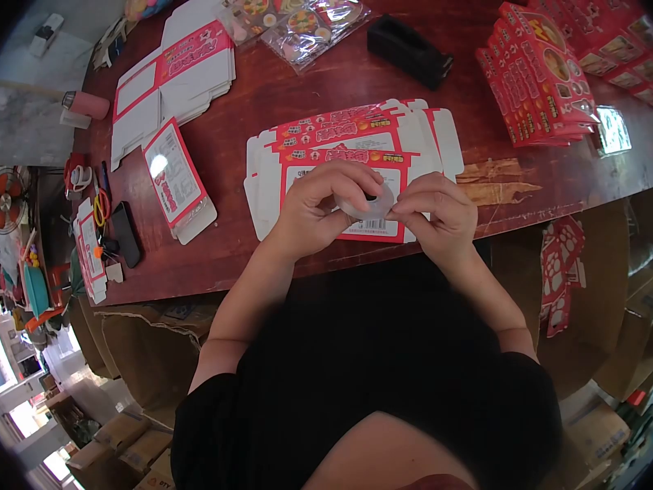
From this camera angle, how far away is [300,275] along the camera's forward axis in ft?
1.408

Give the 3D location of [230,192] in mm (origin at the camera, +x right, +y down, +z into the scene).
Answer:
(-179, -96, 433)

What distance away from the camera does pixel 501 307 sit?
261 mm

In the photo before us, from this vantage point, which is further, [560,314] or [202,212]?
[560,314]

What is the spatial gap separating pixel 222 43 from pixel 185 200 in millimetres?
357

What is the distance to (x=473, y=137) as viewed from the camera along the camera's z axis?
0.349m

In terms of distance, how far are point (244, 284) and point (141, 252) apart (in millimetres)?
399

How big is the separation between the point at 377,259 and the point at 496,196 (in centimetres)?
24.0

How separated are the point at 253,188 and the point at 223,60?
0.982 ft

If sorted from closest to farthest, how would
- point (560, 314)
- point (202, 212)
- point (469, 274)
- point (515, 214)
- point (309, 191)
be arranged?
point (309, 191) < point (469, 274) < point (515, 214) < point (202, 212) < point (560, 314)

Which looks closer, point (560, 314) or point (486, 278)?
point (486, 278)

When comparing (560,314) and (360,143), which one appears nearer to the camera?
(360,143)

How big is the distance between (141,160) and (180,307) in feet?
1.265

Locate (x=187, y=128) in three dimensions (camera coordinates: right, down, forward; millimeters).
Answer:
(-302, -246, 437)

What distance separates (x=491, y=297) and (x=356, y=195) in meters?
0.217

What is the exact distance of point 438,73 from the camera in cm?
31.9

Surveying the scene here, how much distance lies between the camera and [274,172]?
40.4 cm

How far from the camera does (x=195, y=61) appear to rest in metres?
0.395

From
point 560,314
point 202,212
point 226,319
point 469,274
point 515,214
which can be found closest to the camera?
point 469,274

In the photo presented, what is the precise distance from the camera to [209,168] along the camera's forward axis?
43.7 centimetres

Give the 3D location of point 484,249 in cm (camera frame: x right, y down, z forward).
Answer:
(55.0, 1.8, 75.3)

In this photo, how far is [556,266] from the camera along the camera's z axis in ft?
2.390

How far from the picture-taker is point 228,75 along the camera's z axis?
15.42 inches
